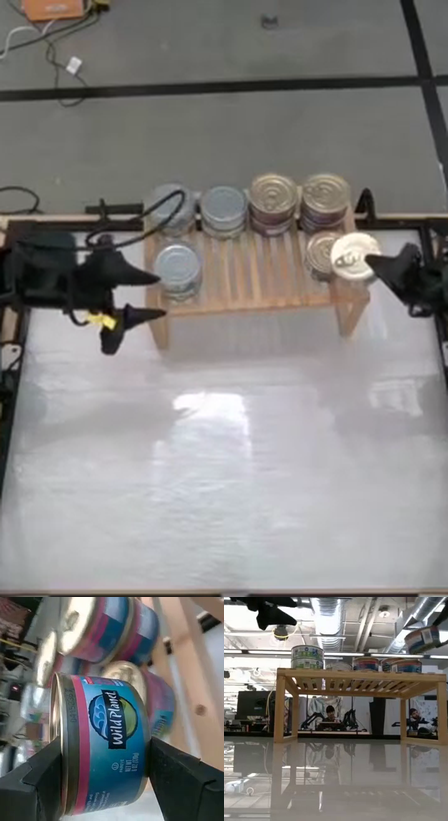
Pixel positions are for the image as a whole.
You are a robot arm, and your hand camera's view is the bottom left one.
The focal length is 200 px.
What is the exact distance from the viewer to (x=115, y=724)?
9.4 cm

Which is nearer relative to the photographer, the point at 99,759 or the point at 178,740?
the point at 99,759

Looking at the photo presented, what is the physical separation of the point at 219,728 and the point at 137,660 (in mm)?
112

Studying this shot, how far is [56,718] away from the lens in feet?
0.424

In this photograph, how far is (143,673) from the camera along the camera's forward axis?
19.1 cm

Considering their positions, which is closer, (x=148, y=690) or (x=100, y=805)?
(x=100, y=805)

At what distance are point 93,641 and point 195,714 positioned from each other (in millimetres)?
120

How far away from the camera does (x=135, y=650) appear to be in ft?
0.740

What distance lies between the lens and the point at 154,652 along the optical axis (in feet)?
0.761

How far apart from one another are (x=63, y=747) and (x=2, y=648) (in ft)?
15.809

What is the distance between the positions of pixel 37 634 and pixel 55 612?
903 millimetres

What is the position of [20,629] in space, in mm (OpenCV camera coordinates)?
(-1876, -1625, 3902)

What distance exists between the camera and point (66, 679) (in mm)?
99

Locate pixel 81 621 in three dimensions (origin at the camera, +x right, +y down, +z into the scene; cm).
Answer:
(-3.3, -9.1, 20.7)

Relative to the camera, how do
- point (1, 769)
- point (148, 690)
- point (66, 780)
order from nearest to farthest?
1. point (66, 780)
2. point (148, 690)
3. point (1, 769)

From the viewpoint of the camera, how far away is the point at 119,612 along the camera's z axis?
0.203 meters

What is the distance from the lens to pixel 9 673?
4296 mm
